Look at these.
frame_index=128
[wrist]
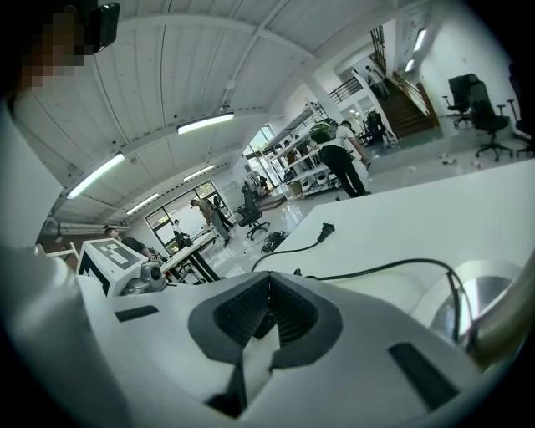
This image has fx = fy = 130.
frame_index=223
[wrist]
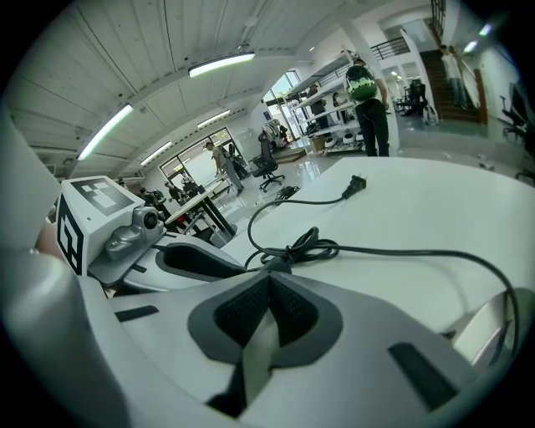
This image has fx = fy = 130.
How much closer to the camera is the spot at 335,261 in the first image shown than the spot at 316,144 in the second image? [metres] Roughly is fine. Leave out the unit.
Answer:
2.5
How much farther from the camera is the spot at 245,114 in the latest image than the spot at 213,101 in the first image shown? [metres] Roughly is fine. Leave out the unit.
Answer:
2.4
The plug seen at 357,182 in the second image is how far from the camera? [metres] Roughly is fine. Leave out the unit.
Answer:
0.2
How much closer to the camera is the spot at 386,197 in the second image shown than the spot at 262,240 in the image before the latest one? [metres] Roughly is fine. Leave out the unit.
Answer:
2.2
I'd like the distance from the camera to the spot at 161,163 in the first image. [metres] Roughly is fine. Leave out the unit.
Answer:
2.5
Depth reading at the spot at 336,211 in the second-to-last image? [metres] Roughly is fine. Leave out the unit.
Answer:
0.3
